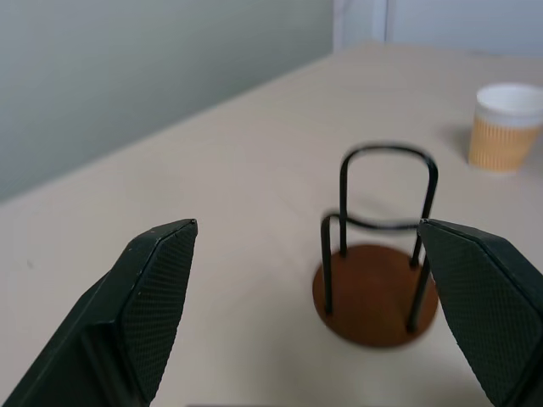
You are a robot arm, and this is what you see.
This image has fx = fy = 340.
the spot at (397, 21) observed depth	34.3 inches.
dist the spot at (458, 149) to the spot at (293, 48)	24.6 inches.
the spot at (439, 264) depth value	3.6 inches.
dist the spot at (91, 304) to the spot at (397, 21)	40.2 inches.
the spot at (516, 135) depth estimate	13.9 inches.
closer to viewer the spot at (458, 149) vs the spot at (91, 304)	The spot at (91, 304).
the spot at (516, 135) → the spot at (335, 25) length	29.8 inches.
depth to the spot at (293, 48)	35.4 inches.
